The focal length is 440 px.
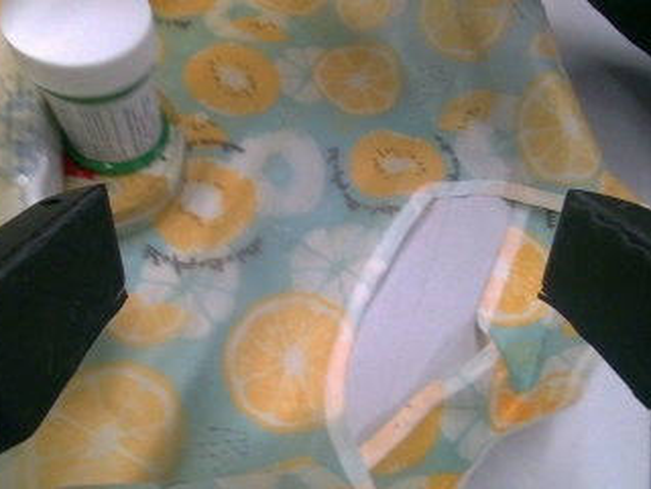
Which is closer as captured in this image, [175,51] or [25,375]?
[25,375]

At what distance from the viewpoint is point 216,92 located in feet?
0.71

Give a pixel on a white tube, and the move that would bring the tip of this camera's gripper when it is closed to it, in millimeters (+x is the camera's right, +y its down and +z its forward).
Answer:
(15, 131), offset (-98, -31, 27)

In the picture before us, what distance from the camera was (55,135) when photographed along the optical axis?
149 mm

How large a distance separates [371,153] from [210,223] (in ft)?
0.28

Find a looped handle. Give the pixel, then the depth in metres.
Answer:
[440, 306], 0.191 metres

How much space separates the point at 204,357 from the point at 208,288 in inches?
1.05

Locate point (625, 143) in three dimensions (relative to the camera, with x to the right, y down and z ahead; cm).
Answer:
(17.4, -5.9, 26.4)

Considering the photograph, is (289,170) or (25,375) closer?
(25,375)

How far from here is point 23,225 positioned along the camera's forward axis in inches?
2.75

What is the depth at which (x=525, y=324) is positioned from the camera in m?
0.19

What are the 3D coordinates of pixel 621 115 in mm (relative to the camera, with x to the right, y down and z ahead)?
(179, -78, 275)

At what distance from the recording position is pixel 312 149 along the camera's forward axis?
0.695 ft

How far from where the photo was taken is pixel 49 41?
115 mm

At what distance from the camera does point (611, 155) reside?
25.8cm

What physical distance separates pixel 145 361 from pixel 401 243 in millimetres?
116

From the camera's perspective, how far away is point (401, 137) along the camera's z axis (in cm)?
22.6

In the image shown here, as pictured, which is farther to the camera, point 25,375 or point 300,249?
point 300,249
